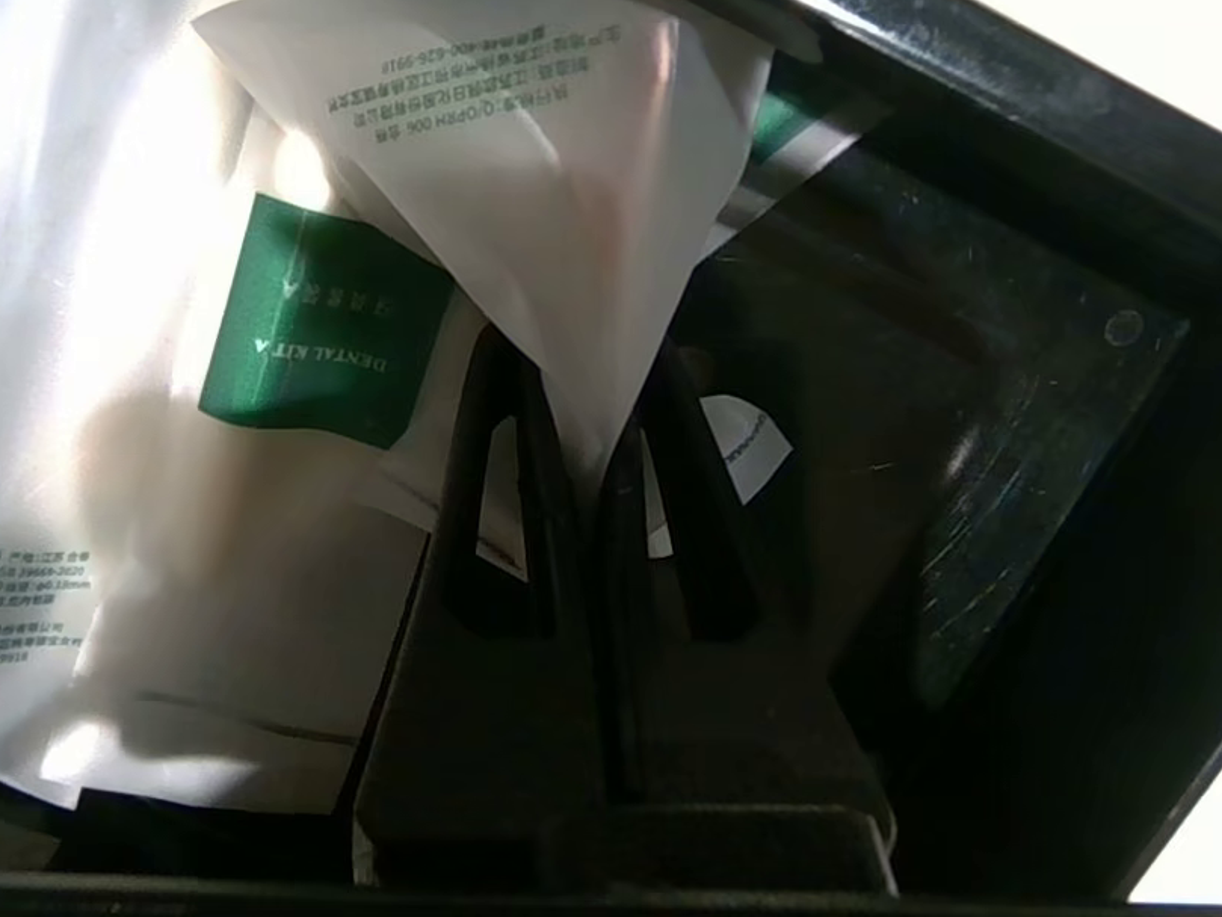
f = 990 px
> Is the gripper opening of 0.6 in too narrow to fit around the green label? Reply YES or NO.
YES
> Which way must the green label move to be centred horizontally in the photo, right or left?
right
